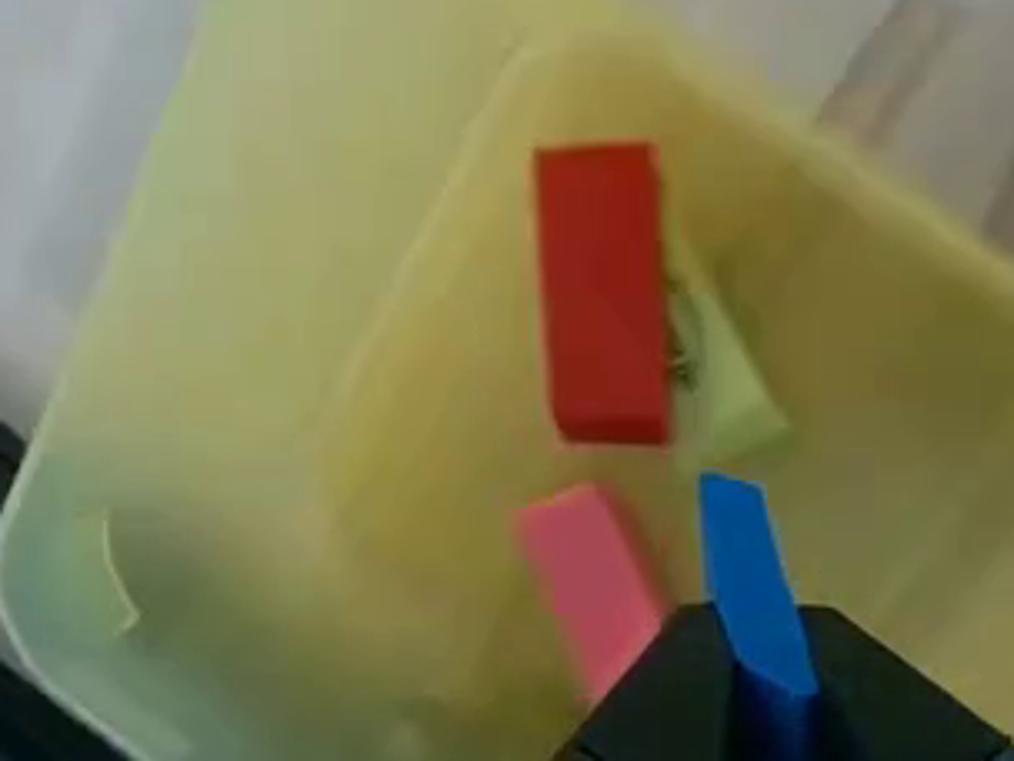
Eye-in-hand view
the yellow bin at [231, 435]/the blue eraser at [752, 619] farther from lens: yellow bin
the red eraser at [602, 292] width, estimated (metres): 0.02
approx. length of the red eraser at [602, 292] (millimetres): 50
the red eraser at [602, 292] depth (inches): 7
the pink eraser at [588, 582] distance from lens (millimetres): 197
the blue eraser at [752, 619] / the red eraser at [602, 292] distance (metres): 0.09
